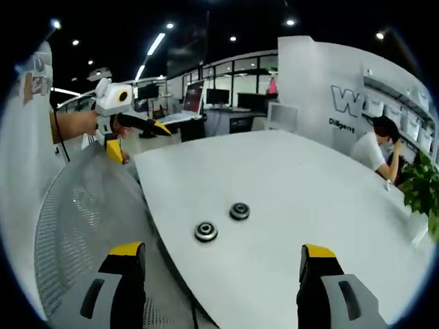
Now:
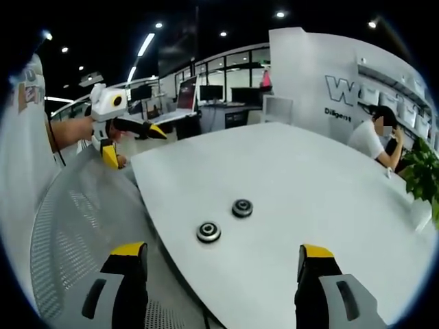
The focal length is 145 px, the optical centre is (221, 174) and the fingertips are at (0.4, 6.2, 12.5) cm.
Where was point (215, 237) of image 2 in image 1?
[212, 237]
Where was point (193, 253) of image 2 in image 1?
[191, 252]
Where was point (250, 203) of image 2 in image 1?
[248, 207]
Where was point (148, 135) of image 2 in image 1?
[152, 131]
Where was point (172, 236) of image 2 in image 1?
[171, 234]
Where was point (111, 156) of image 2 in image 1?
[115, 151]
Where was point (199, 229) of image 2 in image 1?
[197, 228]
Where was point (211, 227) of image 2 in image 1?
[209, 227]
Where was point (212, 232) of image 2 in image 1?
[210, 231]
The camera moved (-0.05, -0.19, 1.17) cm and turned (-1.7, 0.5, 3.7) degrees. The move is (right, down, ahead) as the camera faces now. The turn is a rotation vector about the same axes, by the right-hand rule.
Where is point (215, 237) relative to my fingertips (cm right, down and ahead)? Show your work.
In image 1: (212, 237)
Lens distortion: small
With the camera's turn undone = (212, 237) rotated by (1.7, -0.5, -3.7) degrees = (215, 232)
Parallax in y = 232 - 237 = -5 px, too small to triangulate
Depth ≈ 22.4 cm
Right of the camera ≈ -0.9 cm
Down from the camera ≈ 10.6 cm
From the fingertips = (right, down, depth) - fingertips = (-0.9, 10.6, 22.4) - (0.4, 6.2, 12.5) = (-1.3, 4.4, 9.9) cm
If I closed now, would that point be between the fingertips? no
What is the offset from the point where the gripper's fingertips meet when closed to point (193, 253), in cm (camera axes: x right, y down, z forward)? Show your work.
In image 1: (191, 252)
Lens distortion: too large to triangulate
Depth ≈ 21.3 cm
Right of the camera ≈ -4.5 cm
Down from the camera ≈ 13.3 cm
From the fingertips = (right, down, depth) - fingertips = (-4.5, 13.3, 21.3) - (0.4, 6.2, 12.5) = (-4.9, 7.1, 8.8) cm
If I closed now, would that point be between the fingertips? no
